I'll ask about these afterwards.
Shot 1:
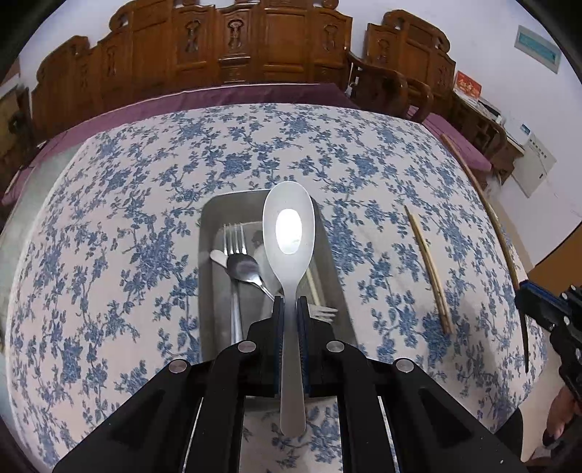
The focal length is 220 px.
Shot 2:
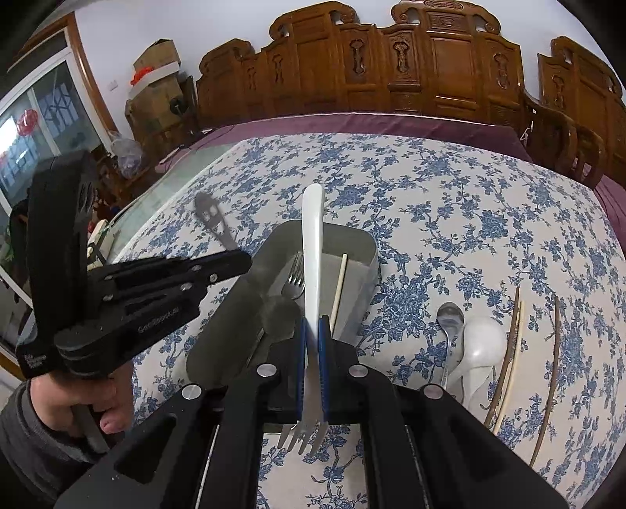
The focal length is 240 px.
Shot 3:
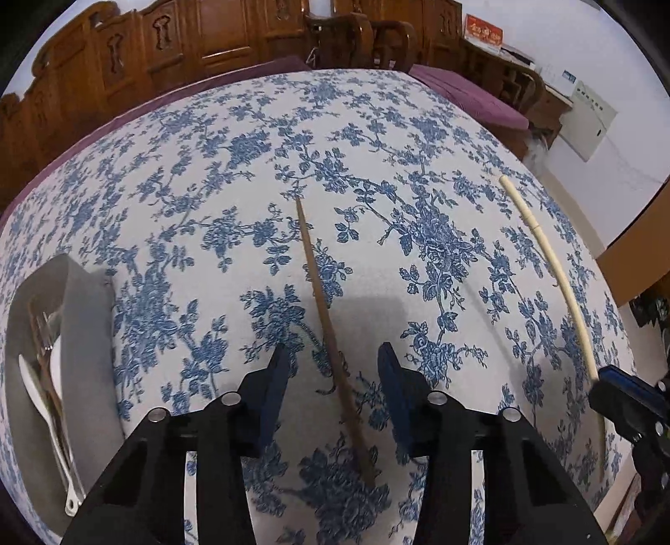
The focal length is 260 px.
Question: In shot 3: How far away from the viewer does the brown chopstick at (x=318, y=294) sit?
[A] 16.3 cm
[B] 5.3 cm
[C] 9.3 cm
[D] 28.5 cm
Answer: A

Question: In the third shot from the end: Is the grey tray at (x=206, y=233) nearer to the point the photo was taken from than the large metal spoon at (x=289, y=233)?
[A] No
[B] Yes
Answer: A

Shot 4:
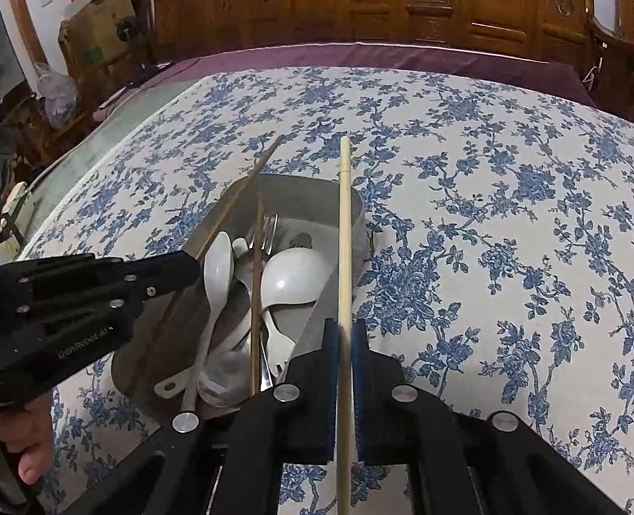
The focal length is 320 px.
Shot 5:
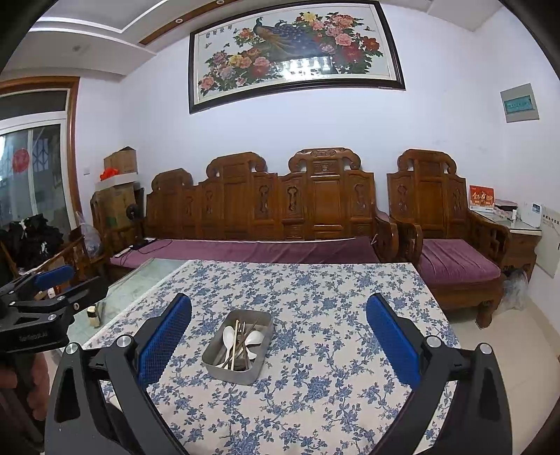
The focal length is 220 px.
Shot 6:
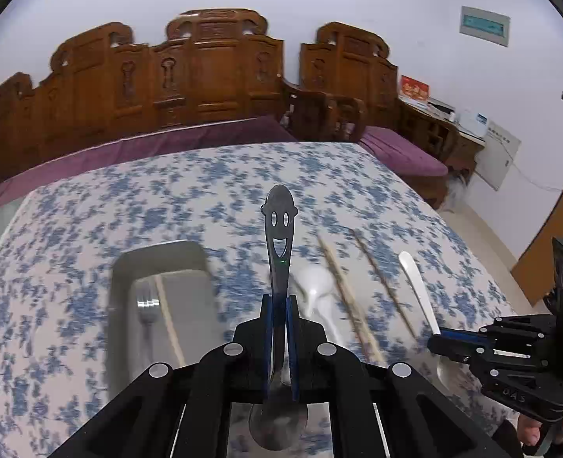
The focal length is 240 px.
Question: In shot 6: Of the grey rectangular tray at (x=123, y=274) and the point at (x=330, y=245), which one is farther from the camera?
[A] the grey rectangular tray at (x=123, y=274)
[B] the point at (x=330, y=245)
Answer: B

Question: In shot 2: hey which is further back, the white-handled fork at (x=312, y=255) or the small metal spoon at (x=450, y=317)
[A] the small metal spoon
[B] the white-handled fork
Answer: A

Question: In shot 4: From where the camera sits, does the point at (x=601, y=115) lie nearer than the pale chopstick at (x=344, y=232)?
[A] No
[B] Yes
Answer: A

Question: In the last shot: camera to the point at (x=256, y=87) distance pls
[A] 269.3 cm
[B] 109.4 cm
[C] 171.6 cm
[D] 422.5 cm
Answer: B

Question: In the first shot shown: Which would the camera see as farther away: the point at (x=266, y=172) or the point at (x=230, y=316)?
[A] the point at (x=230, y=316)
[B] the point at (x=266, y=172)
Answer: B

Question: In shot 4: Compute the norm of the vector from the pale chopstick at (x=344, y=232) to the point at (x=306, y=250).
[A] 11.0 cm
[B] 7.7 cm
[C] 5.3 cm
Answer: A

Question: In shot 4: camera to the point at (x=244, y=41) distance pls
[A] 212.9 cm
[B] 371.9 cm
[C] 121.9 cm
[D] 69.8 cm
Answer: C

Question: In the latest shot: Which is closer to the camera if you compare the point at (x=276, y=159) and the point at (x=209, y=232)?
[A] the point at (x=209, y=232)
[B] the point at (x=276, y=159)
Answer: A

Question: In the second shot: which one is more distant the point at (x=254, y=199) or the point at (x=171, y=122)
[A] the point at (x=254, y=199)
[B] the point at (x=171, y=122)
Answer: B

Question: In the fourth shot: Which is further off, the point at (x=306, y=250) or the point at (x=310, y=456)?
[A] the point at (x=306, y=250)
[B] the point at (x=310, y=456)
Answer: A

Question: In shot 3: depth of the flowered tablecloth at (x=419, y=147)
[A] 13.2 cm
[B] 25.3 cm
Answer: B

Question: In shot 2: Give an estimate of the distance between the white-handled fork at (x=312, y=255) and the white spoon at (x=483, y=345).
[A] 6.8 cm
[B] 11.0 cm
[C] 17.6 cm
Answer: C

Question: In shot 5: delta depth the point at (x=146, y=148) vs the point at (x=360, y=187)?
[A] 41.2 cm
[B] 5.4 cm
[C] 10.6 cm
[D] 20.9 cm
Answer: A

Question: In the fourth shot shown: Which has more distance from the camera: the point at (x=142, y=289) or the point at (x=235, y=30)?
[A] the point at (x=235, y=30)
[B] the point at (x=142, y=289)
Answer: A

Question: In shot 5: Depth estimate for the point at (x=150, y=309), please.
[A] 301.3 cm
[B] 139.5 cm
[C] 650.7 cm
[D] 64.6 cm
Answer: D

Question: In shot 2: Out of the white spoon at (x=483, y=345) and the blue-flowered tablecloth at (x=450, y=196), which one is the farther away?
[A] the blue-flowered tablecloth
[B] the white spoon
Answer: A

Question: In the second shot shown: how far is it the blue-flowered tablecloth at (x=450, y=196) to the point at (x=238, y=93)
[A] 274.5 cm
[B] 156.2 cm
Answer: B

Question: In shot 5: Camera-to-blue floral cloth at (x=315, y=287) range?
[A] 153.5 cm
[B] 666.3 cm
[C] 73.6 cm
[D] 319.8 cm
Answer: C

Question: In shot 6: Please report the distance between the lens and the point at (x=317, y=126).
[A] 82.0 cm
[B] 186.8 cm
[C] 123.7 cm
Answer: A

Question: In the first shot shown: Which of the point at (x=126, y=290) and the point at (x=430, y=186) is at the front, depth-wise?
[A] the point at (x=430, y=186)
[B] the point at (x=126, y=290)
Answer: B

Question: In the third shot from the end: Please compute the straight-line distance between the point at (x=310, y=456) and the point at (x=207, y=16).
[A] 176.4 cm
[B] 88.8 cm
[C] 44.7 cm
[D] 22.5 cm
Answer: A

